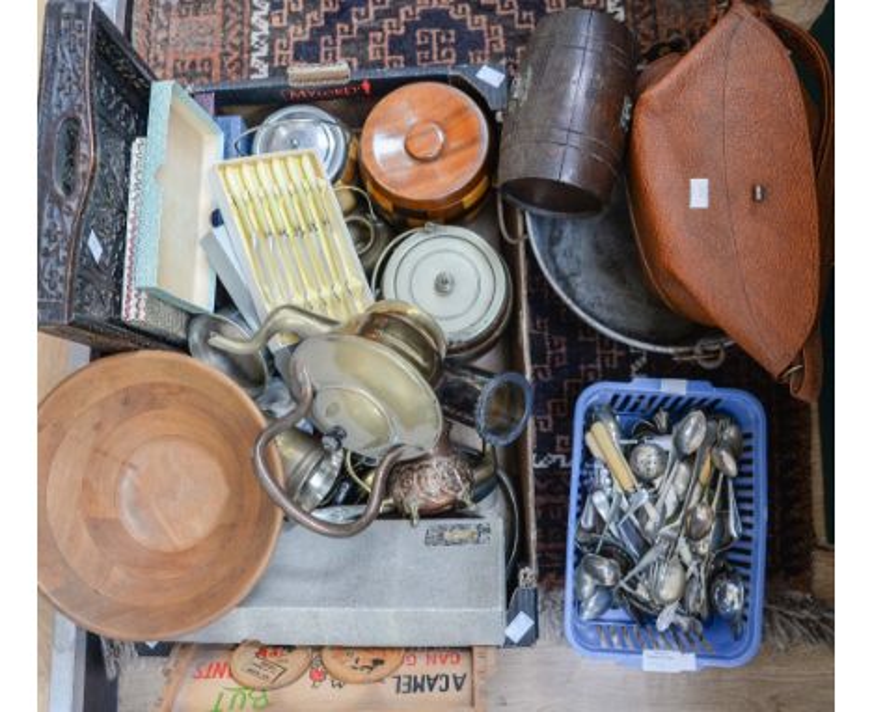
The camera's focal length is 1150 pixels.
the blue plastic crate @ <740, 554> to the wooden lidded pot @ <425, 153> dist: 2 ft
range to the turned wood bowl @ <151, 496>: 4 ft
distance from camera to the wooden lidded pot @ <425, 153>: 4 ft
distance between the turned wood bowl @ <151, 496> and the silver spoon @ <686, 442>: 2 ft
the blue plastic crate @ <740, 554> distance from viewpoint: 4 ft
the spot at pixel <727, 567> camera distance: 4 ft
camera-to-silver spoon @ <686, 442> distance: 4 ft
